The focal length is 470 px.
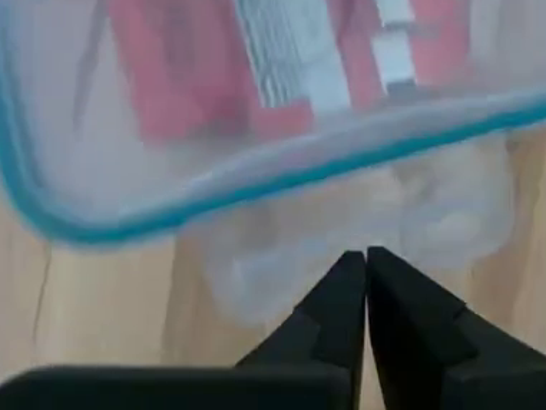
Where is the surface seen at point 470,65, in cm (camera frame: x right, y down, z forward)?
(8.4, -6.0, 18.9)

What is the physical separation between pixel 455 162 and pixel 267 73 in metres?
0.09

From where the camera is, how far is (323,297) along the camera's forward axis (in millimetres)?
77

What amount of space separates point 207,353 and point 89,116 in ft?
0.37

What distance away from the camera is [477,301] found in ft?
0.63

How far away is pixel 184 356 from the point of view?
0.20 m

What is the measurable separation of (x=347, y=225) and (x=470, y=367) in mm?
143

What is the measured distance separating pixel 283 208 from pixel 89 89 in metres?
0.10

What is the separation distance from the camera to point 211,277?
0.20m

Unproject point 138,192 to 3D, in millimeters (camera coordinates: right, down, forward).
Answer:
(-56, -5, 203)

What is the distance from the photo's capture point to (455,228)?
0.19m

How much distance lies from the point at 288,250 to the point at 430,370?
13.8cm

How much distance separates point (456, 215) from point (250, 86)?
104 mm

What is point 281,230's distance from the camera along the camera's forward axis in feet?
0.66

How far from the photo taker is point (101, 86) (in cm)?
20.6

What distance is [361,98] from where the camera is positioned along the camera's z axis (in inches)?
7.57

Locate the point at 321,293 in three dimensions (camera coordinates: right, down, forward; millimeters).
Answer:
(8, 15, 79)

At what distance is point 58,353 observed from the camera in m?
0.21
